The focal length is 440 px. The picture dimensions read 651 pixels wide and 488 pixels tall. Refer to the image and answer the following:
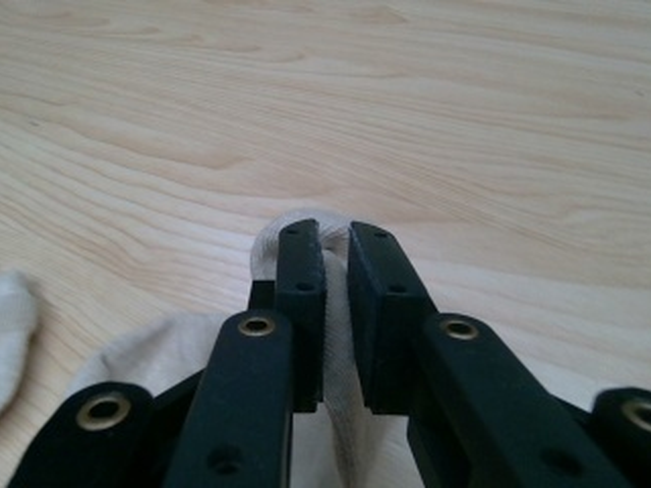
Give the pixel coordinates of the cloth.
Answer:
(332, 295)

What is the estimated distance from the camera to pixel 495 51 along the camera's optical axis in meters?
0.267

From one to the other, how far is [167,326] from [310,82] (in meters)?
0.165

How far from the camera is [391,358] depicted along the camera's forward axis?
0.243 feet

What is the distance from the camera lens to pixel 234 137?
230mm

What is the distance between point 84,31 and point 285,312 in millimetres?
344

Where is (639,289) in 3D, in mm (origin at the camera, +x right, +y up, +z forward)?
(114, -17, 168)

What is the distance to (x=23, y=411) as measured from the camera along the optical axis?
0.481 ft

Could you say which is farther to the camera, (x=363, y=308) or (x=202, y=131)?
(x=202, y=131)

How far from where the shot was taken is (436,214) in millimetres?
193

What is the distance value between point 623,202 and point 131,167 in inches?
8.94

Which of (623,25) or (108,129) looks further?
(623,25)

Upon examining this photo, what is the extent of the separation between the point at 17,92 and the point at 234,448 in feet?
1.040

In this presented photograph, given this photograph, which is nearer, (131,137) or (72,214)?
(72,214)

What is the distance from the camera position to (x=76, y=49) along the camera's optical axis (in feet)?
0.985

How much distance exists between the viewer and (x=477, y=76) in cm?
25.3

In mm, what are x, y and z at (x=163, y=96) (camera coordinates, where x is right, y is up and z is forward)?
(-97, 88, 258)

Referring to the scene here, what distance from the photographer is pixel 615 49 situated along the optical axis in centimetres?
26.2
